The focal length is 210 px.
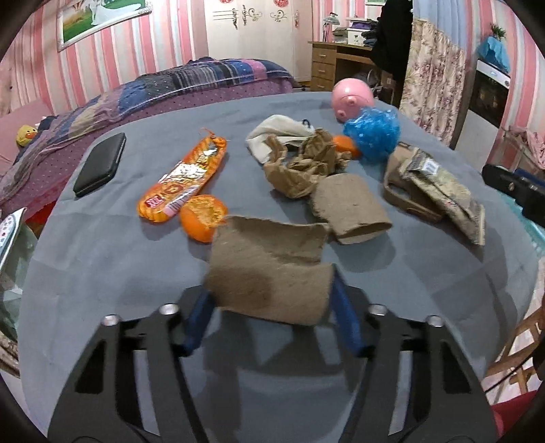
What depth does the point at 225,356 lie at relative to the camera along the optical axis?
9.9cm

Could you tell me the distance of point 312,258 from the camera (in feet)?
0.352

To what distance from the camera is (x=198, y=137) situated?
27.5 centimetres

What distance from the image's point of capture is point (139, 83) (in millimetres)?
922

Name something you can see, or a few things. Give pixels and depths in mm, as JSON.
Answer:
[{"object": "desk", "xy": [112, 266], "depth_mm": 138}]

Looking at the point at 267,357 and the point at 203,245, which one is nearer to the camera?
the point at 267,357

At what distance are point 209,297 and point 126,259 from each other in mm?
108

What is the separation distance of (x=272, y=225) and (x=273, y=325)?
0.199 feet

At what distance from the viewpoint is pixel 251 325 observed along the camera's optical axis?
11.3 cm

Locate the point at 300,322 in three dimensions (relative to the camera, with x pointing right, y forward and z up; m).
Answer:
(0.013, 0.090, -0.049)

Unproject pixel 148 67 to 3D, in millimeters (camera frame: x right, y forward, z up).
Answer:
(-1624, 1872, 1948)

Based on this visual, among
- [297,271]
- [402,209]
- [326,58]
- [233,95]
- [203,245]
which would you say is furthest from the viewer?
[326,58]

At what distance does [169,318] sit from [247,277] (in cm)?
3.8

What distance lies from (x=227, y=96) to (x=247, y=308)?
1.167 meters

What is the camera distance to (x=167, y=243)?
0.511 feet

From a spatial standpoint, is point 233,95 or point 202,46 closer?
point 233,95

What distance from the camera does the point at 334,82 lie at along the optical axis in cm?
191.8

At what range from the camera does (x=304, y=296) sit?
8.7cm
